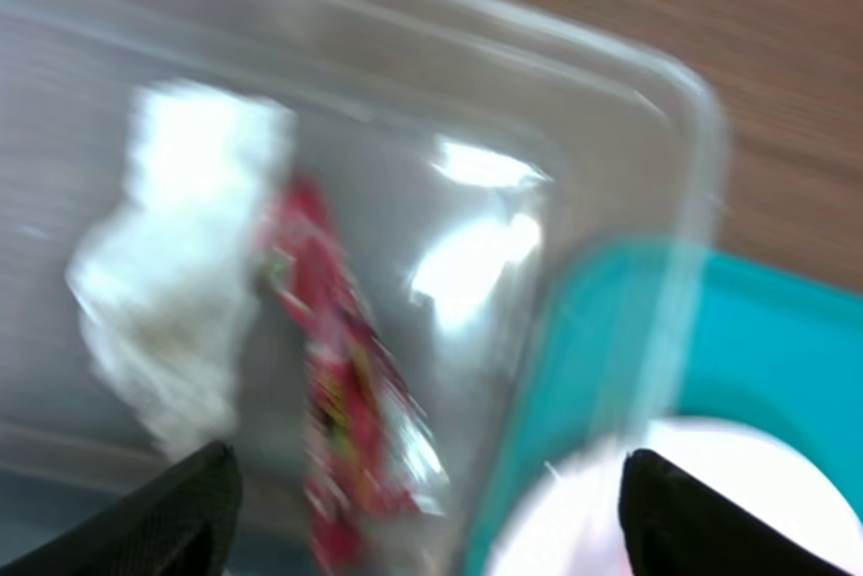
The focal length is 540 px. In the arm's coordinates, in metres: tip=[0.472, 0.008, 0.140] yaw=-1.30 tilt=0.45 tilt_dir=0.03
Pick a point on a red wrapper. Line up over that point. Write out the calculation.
Red wrapper: at (374, 476)
Going straight down, the gripper lands at: (394, 351)
Offset right in the picture ~ -0.009 m
Offset up in the picture ~ -0.042 m
Picture right, in the arm's axes = (cos(yaw), sin(yaw)) = (cos(-1.30), sin(-1.30)) = (0.267, -0.964)
Picture up, in the arm's axes = (-sin(yaw), cos(yaw)) = (0.964, 0.267)
Move = offset right * picture right + offset up * picture up = -0.009 * (0.267, -0.964) + (-0.042) * (0.964, 0.267) = (-0.043, -0.003) m
New position = tip + move = (0.472, 0.008) + (-0.043, -0.003) = (0.429, 0.005) m
Distance to move = sqrt((-0.043)**2 + (-0.003)**2) = 0.043 m
Already lined up (within 0.02 m)? 0.043 >= 0.02, so no
